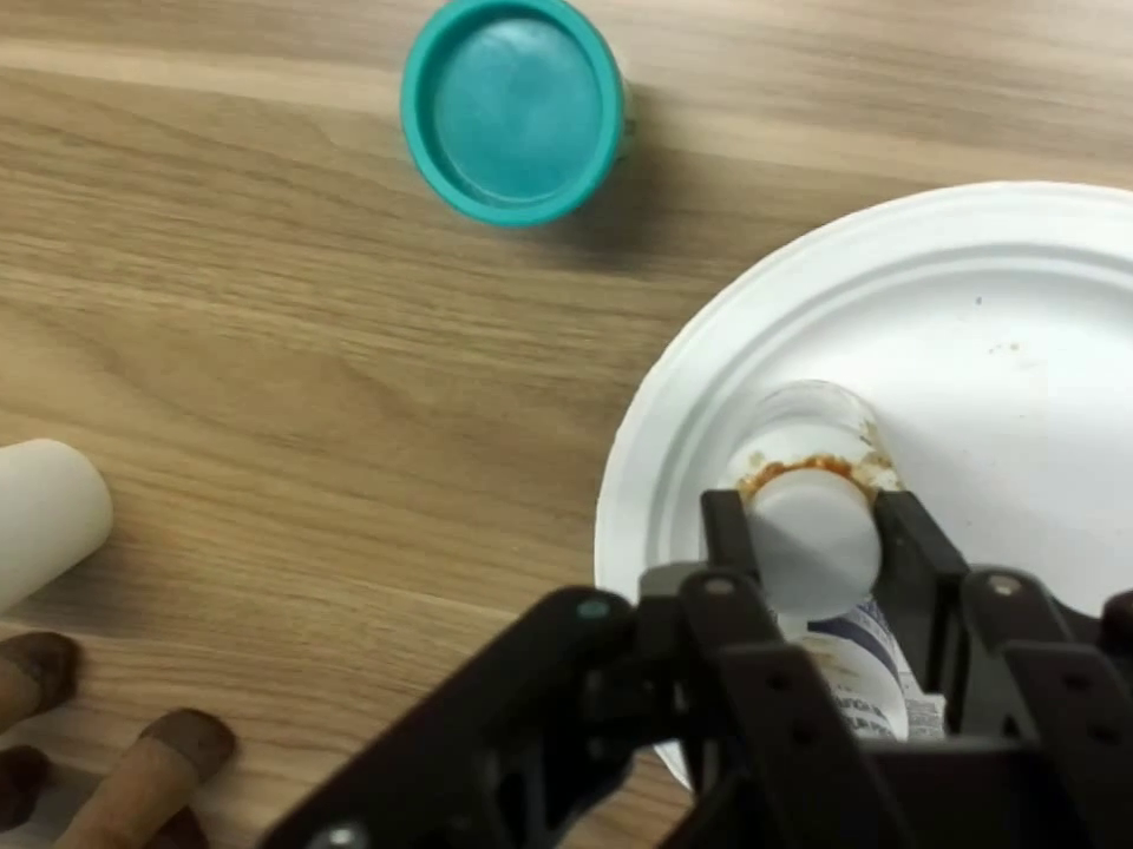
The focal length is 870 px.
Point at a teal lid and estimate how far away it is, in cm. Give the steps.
Position in the image: (512, 96)
Edges: (401, 113), (622, 113)
Size in pixels = 622 - 401 = 221 px
Actual size ~ 5.1 cm
Depth = focal length * actual size / size in pixels = 870 * 5.1 / 221 = 20.1 cm
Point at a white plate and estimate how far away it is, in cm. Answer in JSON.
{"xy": [1131, 387], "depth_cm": 23.3}
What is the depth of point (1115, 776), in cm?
8.2
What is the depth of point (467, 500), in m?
0.282
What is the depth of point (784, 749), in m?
0.086
